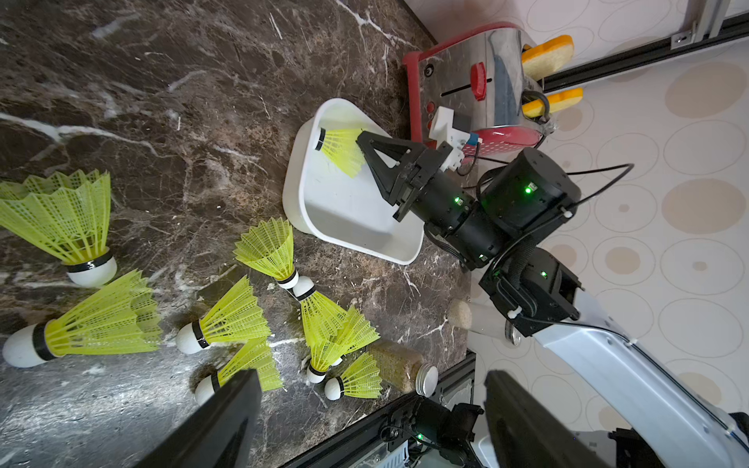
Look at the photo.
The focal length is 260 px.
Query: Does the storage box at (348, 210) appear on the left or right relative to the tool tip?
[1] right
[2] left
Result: 2
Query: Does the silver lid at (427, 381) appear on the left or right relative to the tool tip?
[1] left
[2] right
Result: 2
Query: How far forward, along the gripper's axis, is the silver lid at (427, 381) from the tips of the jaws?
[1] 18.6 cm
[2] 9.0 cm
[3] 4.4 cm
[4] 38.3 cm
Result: 1
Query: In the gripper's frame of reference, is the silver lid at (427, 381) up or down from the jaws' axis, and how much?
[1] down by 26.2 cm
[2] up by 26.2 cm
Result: 1
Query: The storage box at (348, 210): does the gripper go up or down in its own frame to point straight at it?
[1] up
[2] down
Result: 2
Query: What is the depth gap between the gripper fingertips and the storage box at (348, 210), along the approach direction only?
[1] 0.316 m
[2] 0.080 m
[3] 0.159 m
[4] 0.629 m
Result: 1
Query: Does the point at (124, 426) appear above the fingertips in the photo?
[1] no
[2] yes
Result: 1
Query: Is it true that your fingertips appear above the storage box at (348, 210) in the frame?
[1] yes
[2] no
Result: 2
